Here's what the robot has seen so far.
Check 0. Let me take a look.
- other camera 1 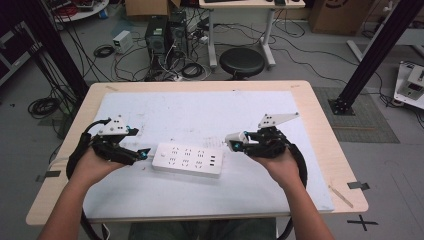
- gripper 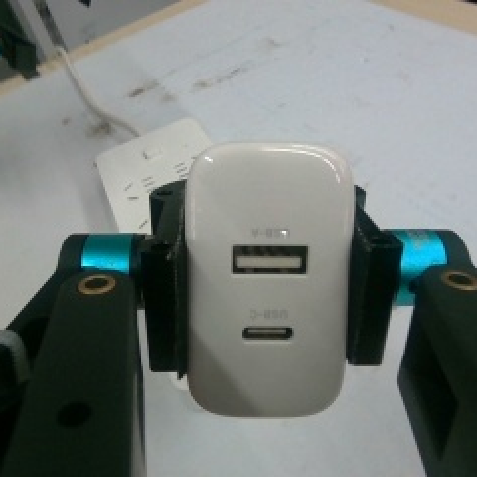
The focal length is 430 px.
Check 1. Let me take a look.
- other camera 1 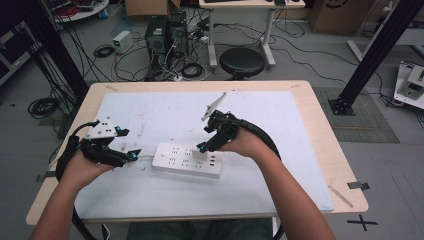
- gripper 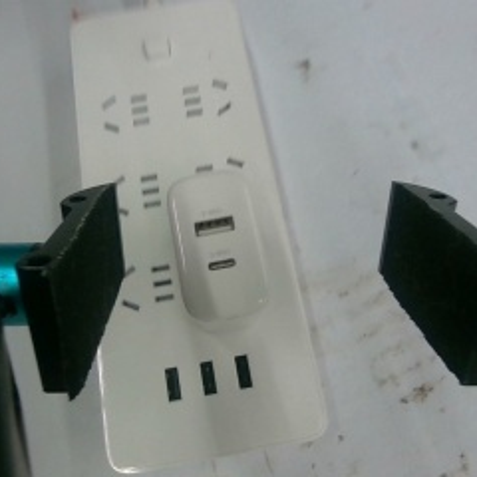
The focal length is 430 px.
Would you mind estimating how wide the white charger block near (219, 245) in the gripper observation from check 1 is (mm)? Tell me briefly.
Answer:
Roughly 35 millimeters.
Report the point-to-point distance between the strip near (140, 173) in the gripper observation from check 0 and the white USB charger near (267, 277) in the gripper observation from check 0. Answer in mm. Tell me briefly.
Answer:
About 241 millimeters.
